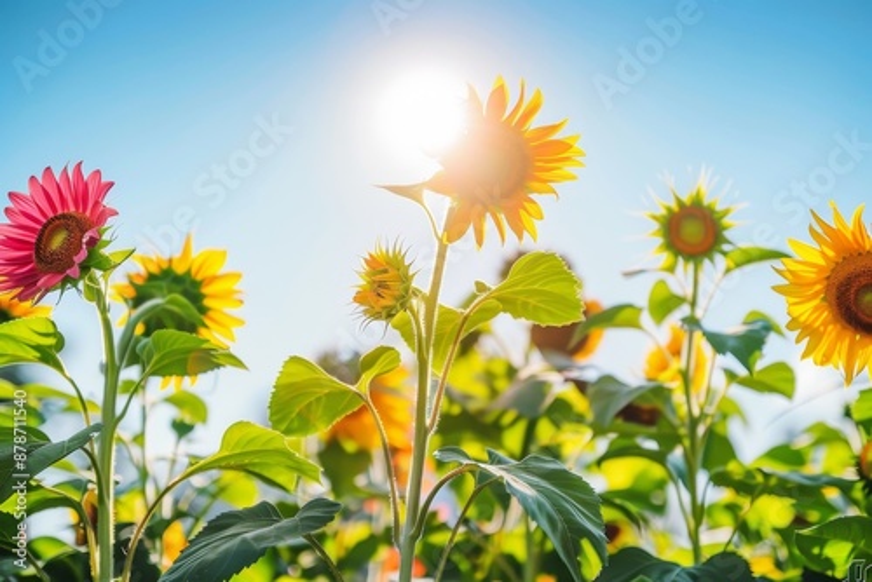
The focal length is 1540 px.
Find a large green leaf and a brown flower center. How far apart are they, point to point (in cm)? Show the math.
Large green leaf: at (258, 457), depth ≈ 156.3 cm
Brown flower center: at (490, 162), depth ≈ 150.7 cm
Offset in the image plane ≈ 37.5 cm
Depth offset = 156.3 − 150.7 = 5.6 cm
Straight-line distance = √(offset in the image plane² + depth offset²) = √(37.5² + 5.6²) = 37.9 cm
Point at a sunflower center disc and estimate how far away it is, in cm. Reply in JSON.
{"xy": [60, 243], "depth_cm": 153.8}
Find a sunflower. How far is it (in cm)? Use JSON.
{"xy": [503, 166], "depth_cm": 151.3}
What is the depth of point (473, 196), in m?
1.482
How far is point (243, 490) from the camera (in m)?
2.089
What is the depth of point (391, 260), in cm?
147.7
